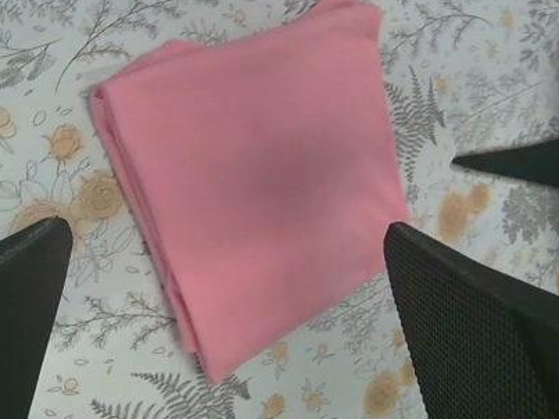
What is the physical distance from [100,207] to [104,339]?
0.271ft

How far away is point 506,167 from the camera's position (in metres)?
0.279

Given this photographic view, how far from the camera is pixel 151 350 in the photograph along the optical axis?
0.355 meters

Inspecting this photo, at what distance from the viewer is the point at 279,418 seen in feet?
1.403

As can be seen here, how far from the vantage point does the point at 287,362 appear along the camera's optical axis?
42.5 centimetres

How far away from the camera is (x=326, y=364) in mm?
450

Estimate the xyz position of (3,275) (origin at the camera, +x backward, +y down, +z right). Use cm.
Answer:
(-10.5, 1.3, -5.5)

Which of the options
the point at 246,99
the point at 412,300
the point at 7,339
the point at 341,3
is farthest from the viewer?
the point at 341,3

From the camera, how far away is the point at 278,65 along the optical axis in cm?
36.2

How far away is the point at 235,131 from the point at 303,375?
0.204m

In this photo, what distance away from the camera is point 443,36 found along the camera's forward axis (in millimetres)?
483

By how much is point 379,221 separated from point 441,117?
0.413 feet

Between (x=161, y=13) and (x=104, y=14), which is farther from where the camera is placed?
(x=161, y=13)

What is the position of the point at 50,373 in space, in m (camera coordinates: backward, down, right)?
(-0.317, 0.097, -0.136)

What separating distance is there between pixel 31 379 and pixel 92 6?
0.243m

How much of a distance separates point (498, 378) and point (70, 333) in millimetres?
284

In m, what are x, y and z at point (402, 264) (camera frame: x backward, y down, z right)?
(-0.139, 0.013, 0.030)

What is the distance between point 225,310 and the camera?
0.362 metres

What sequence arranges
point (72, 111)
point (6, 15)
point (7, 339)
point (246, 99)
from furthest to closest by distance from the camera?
point (246, 99) → point (72, 111) → point (6, 15) → point (7, 339)

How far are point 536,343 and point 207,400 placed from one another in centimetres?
33.7

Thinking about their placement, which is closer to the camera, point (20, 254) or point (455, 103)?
point (20, 254)

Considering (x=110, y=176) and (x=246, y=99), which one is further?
(x=246, y=99)

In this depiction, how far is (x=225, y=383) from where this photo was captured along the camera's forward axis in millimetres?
393
